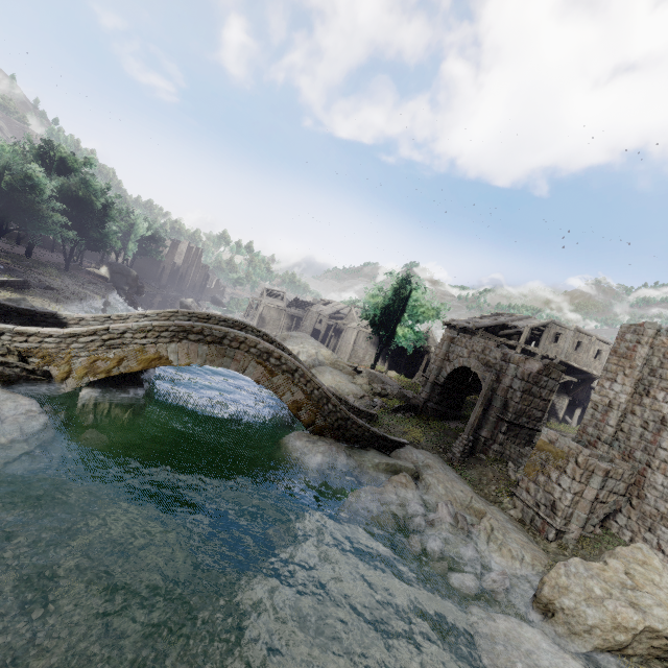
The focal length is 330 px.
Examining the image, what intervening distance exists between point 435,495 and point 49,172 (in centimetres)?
4592

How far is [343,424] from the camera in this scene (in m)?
16.5

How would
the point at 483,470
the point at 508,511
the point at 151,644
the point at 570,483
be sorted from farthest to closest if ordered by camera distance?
the point at 483,470 > the point at 508,511 > the point at 570,483 > the point at 151,644

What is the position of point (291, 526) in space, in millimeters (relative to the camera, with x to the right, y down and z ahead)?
(-1334, 6076, 10539)

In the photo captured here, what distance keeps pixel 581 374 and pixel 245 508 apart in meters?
30.9

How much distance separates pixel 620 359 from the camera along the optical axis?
46.8 ft

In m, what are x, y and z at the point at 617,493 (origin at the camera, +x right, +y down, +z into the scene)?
(10.83, 6.08, 12.77)

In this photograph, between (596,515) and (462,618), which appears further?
(596,515)

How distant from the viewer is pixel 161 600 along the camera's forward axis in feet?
24.2

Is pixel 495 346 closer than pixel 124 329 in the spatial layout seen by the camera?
No

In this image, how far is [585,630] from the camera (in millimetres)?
8289

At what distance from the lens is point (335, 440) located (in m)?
16.3

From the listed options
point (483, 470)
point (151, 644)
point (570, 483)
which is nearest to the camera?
point (151, 644)

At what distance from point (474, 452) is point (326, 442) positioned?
8.76m

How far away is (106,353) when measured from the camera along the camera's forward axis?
12.6 metres

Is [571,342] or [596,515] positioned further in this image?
[571,342]

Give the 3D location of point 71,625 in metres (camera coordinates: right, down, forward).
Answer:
(-5.00, 5.55, 6.36)

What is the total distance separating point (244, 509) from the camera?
1112 cm

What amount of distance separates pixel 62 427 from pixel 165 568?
260 inches

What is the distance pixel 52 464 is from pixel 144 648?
6248 mm

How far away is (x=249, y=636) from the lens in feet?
23.7

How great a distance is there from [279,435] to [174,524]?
6793mm

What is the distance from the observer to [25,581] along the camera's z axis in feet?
22.2
